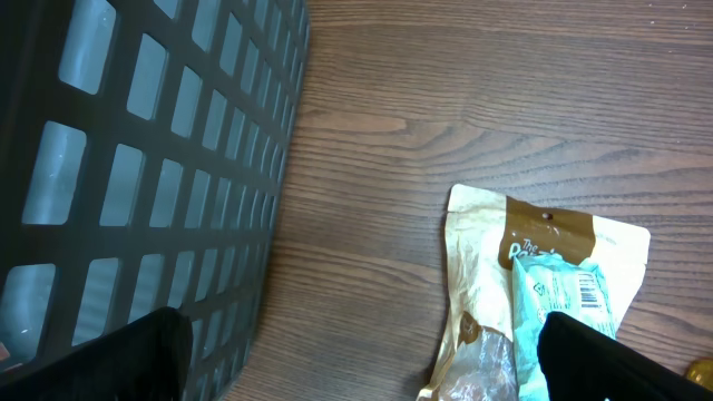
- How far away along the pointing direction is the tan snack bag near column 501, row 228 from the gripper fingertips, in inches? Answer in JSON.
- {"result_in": 6.5}
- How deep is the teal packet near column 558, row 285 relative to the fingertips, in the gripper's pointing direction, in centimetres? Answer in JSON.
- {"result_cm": 12.5}
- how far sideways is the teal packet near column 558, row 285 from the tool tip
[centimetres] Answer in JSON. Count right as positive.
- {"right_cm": 13.8}
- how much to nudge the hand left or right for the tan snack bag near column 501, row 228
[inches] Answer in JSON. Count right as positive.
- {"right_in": 4.3}
